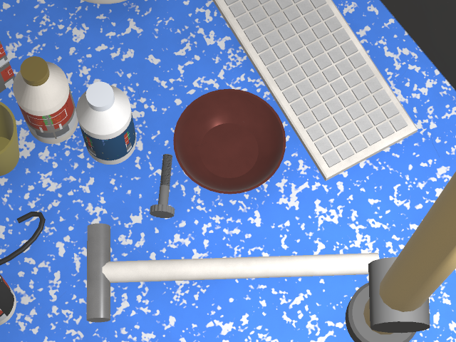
### i need the depth for the bottle at (45, 100)
[a] 1.17 meters [b] 1.69 meters
[a] 1.17 meters

### Range to the hammer at (199, 268)?
[a] 2.64 meters [b] 1.20 meters
[b] 1.20 meters

### Where along the depth axis is the bolt at (164, 191), counting from the camera?
[a] 0.46 meters [b] 1.24 meters [c] 2.02 meters [d] 0.76 meters
[b] 1.24 meters

### Let me know the depth of pixel (57, 67).
[a] 8.88 meters [b] 4.55 meters [c] 2.33 meters [d] 1.19 meters
[d] 1.19 meters

### Would you say pixel (326, 186) sits under 0.6 meters away from the camera?
[a] Yes [b] No
[b] No

### The bolt at (164, 191) and the bottle at (45, 100): distance?
[a] 0.26 meters [b] 0.40 meters [c] 0.60 meters [d] 0.18 meters
[d] 0.18 meters

### What's the straight distance from pixel (105, 147) over to pixel (153, 222)?
[a] 0.11 meters [b] 0.06 meters
[a] 0.11 meters

